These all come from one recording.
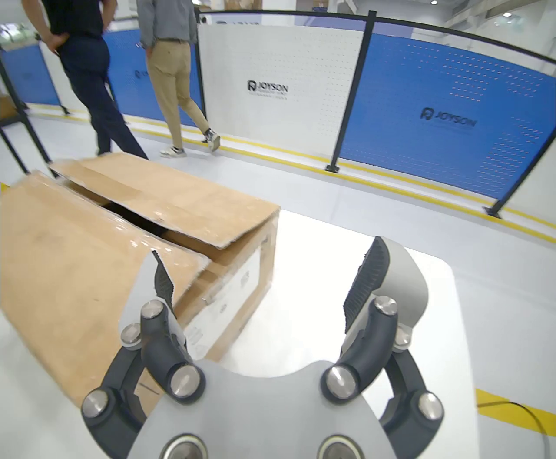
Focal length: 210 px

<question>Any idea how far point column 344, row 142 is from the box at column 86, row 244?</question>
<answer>2.09 meters</answer>
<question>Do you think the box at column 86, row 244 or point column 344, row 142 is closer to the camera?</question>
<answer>the box at column 86, row 244</answer>
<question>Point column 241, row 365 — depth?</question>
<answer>0.29 meters</answer>
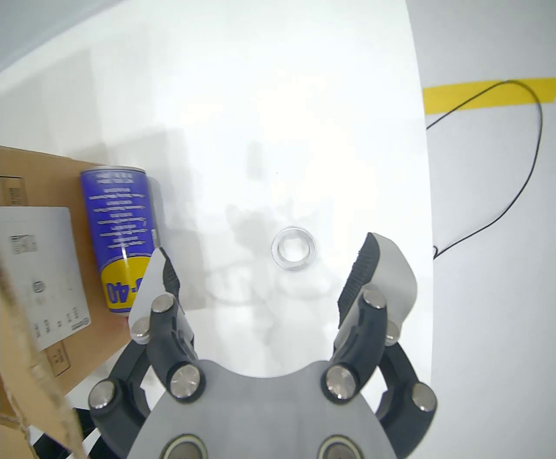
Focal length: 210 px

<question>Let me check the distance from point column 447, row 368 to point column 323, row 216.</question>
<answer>1.09 meters</answer>
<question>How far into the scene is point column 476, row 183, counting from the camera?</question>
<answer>0.75 meters</answer>
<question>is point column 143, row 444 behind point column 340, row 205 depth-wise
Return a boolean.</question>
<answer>false</answer>
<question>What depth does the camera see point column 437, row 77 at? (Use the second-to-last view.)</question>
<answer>1.38 meters</answer>
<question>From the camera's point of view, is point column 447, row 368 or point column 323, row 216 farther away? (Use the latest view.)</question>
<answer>point column 447, row 368</answer>
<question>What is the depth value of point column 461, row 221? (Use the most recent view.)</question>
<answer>0.78 meters</answer>
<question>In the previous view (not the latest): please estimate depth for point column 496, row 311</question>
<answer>1.07 meters</answer>
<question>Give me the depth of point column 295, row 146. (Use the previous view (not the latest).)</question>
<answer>2.13 meters</answer>
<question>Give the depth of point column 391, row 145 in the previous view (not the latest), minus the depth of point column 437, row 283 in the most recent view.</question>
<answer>0.97 meters</answer>
